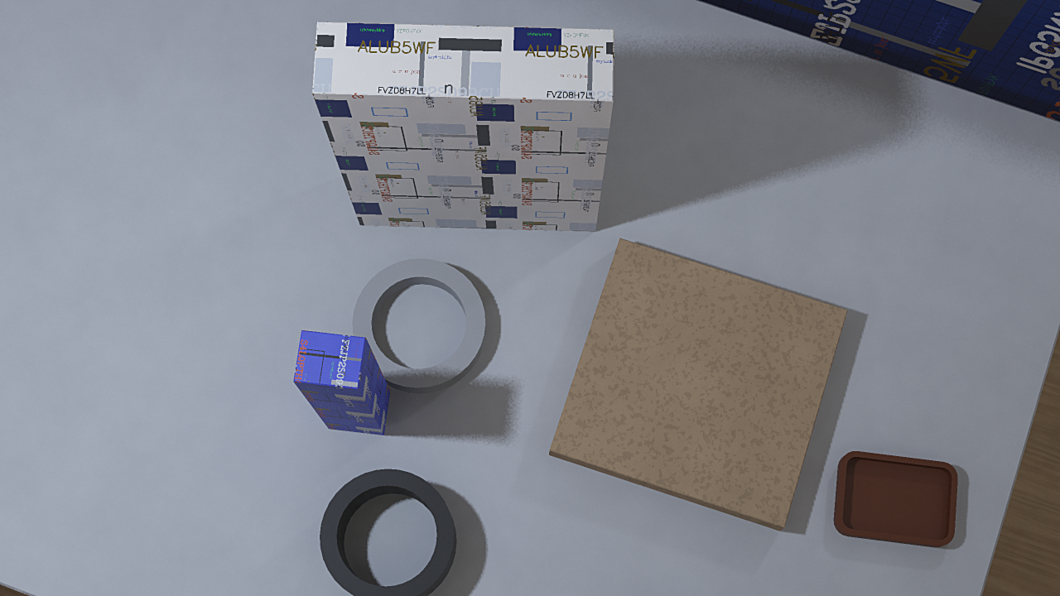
1. How far is the point at (253, 156) from me, looking through this camera?
About 1.32 metres.
2. Which lies at a shorter distance from the camera: the tray at (895, 499) or the box at (342, 382)?
Looks like the box.
3. Tell me the distance from the viewpoint to the point at (683, 288).
Somewhere near 1.26 metres.
4. What's the depth of the point at (231, 403) in this frame?
I'd estimate 1.26 metres.
